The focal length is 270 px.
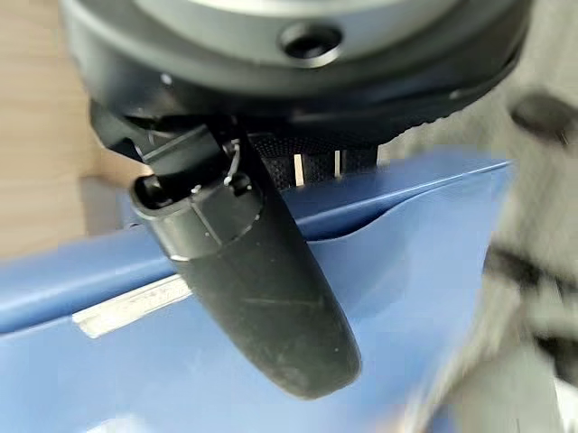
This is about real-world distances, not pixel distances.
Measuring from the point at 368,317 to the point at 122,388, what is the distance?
0.095 meters

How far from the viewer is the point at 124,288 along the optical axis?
7.3 centimetres

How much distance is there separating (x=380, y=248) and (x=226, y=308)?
63 mm

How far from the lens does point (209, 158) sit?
0.048m

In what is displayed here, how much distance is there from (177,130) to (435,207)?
0.311 ft

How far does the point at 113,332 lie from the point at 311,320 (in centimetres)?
5.6

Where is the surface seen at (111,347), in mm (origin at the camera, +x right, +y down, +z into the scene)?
(-51, 35, 79)

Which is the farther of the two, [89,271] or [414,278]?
[414,278]

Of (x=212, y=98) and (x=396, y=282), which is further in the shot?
(x=396, y=282)

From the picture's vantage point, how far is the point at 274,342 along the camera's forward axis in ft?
0.228

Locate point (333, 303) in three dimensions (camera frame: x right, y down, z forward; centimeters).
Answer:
(1.2, 2.1, 7.4)

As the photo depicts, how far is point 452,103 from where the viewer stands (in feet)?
0.199

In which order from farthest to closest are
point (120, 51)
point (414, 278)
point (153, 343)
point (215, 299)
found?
point (414, 278) → point (153, 343) → point (215, 299) → point (120, 51)

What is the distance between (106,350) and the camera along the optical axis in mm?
79

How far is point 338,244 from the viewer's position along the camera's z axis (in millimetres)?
93

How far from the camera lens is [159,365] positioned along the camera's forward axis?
0.300 ft

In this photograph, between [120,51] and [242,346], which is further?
[242,346]

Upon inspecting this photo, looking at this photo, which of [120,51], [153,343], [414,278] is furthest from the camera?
[414,278]

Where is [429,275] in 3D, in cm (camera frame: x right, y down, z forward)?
(6.3, 2.2, 12.3)

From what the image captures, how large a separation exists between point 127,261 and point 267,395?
3.86 inches

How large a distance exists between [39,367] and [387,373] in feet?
0.495

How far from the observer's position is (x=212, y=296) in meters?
0.061

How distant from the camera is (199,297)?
2.51 inches
